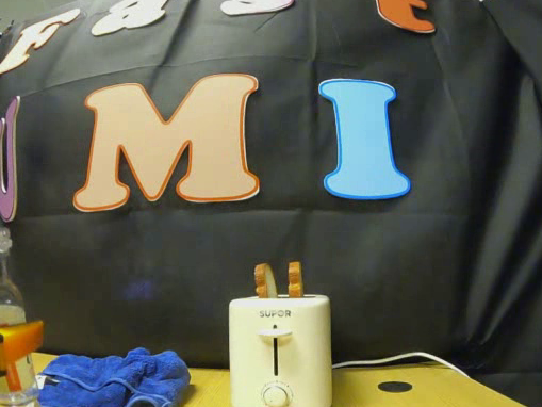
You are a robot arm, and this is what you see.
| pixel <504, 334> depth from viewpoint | 52 cm |
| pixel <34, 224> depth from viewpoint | 65 cm |
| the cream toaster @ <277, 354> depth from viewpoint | 37 cm |
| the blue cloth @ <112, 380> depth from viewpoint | 36 cm |
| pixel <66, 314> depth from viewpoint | 63 cm |
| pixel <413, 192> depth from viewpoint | 63 cm |
